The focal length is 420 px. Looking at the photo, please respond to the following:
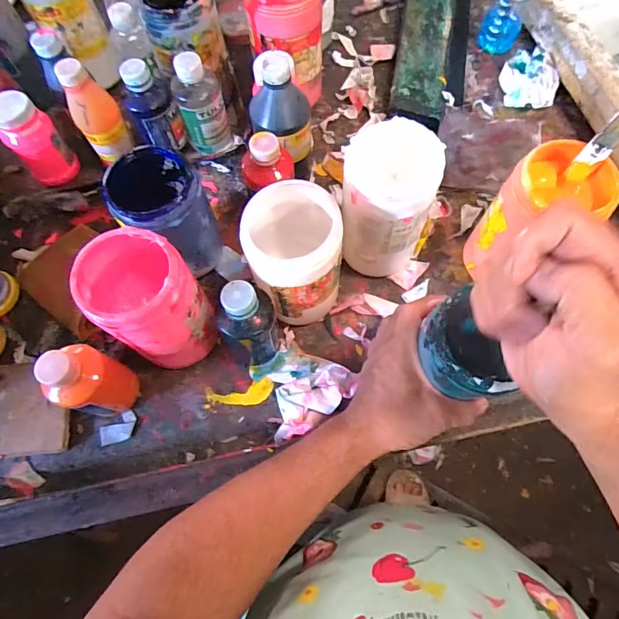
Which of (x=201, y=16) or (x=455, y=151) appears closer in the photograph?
(x=201, y=16)

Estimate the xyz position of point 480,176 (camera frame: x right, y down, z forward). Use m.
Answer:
(0.235, -0.182, 0.579)

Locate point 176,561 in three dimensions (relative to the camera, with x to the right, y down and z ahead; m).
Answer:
(-0.095, 0.179, 0.299)

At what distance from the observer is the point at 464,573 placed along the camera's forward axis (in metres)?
0.308

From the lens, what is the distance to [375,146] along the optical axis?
407 mm

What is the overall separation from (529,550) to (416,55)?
1381mm

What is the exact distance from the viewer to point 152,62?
0.596m

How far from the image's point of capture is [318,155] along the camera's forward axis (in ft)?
2.047

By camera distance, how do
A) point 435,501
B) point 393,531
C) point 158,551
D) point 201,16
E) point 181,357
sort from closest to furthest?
point 158,551 → point 393,531 → point 181,357 → point 201,16 → point 435,501

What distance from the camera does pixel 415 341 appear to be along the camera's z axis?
39.2 centimetres

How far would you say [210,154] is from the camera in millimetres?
618

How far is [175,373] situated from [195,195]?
20.0 centimetres

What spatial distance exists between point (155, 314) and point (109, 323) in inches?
1.46

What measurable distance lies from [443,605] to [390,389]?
163 millimetres

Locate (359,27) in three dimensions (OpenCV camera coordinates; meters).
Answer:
(0.085, -0.479, 0.716)

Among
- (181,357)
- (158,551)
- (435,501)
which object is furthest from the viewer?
(435,501)

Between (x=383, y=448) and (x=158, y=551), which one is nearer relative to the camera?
(x=158, y=551)

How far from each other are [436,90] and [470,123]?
2.86 inches

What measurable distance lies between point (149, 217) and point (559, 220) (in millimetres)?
345

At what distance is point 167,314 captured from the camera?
0.369 metres

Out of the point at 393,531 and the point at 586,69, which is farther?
the point at 586,69

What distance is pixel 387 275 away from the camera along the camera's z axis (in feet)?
1.769

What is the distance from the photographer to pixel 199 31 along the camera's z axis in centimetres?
52.8
